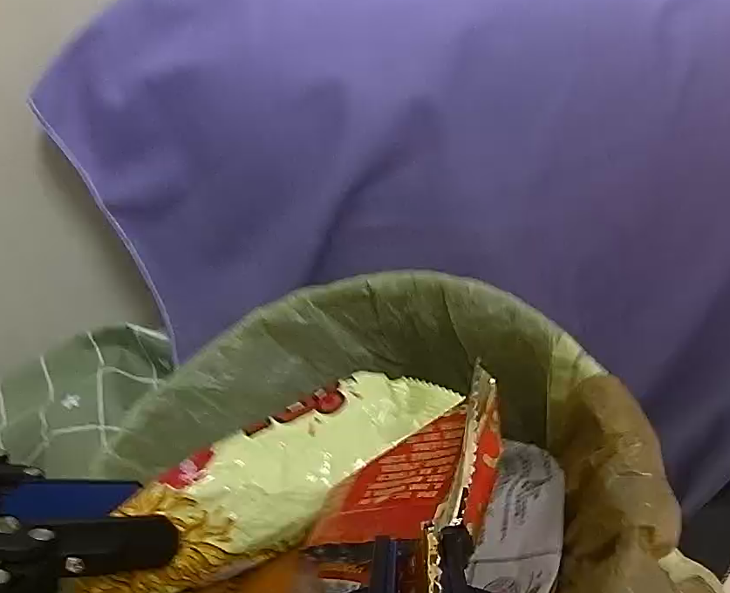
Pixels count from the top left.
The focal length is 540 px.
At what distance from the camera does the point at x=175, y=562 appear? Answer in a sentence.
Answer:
The point at x=175, y=562 sits 158 mm from the camera.
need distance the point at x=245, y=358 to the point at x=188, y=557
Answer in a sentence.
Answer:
Measured point to point, the point at x=245, y=358 and the point at x=188, y=557 are 95 mm apart.
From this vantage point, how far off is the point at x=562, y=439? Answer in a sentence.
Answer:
Relative to the camera, the point at x=562, y=439 sits at a depth of 144 mm.
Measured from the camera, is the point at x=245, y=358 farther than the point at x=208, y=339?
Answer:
no
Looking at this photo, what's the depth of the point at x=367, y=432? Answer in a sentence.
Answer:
From the lens, the point at x=367, y=432 is about 179 mm away.
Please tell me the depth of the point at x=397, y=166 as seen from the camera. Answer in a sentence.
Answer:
Relative to the camera, the point at x=397, y=166 sits at a depth of 269 mm.
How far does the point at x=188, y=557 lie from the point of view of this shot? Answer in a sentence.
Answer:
Measured from the camera, the point at x=188, y=557 is 159 mm away.
